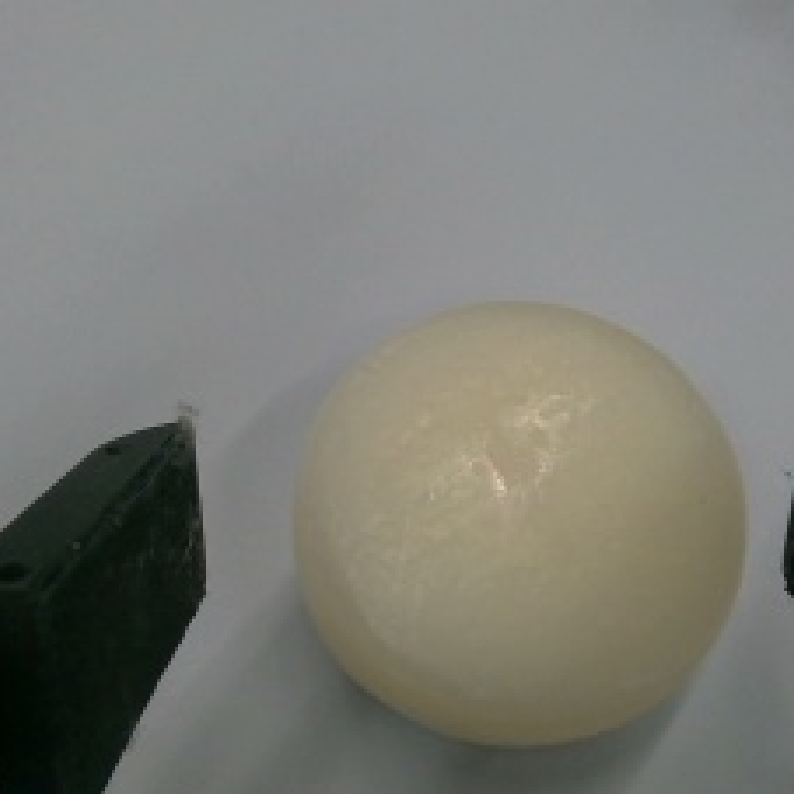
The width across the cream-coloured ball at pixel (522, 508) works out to 6 cm.
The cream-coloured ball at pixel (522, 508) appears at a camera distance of 10 cm.
